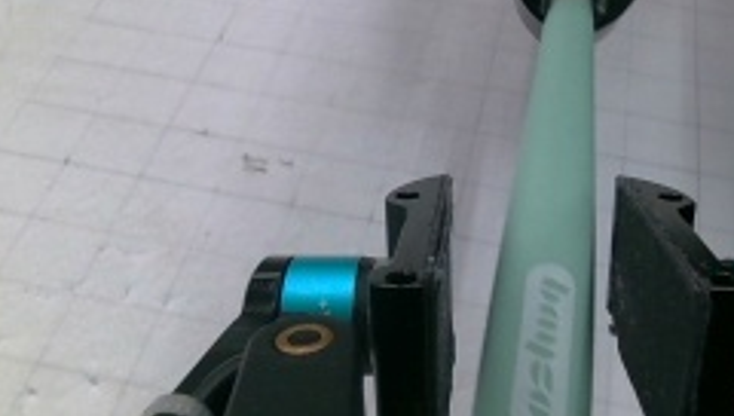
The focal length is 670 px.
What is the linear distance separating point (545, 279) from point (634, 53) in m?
0.17

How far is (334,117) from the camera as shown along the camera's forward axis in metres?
0.22

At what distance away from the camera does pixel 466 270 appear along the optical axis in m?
0.18

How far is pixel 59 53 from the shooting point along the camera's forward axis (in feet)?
0.79

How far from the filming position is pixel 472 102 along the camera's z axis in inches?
8.59

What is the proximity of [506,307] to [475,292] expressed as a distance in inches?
3.78

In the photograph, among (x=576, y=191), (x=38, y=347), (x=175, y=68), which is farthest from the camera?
(x=175, y=68)

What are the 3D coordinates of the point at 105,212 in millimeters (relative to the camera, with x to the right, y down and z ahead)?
(-74, 1, 204)

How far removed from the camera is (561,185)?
93 mm

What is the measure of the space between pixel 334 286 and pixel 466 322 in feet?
0.33

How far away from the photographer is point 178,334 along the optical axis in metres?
0.18

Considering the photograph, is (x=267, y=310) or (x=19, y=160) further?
(x=19, y=160)

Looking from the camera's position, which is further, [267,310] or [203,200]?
[203,200]

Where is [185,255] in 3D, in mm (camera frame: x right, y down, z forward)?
(-49, 13, 195)

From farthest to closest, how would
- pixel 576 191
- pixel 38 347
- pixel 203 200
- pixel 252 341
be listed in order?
1. pixel 203 200
2. pixel 38 347
3. pixel 576 191
4. pixel 252 341

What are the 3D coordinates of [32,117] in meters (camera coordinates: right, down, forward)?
(-0.104, -0.028, 0.226)

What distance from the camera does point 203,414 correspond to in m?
0.07

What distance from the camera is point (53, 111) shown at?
0.23m

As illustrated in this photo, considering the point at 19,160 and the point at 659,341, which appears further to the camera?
the point at 19,160

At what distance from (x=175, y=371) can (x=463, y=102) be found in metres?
0.12

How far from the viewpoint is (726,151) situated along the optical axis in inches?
7.90

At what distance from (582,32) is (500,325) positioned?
63mm

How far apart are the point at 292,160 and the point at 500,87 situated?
0.07 meters
